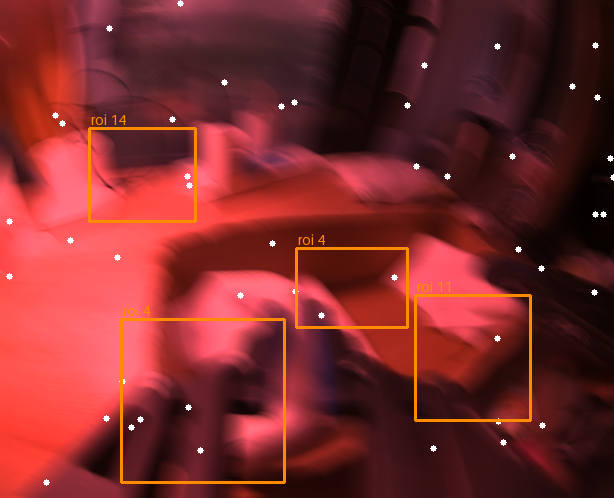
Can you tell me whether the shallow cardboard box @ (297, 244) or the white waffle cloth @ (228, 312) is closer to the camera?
the white waffle cloth
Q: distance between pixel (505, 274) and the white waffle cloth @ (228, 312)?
198 millimeters
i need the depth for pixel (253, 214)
286 millimeters
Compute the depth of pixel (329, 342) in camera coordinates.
90 millimeters
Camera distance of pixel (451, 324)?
196 millimeters
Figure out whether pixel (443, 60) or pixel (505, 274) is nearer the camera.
pixel (505, 274)
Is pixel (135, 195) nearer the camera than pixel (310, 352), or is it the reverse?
pixel (310, 352)
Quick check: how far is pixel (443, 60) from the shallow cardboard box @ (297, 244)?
2441 millimeters
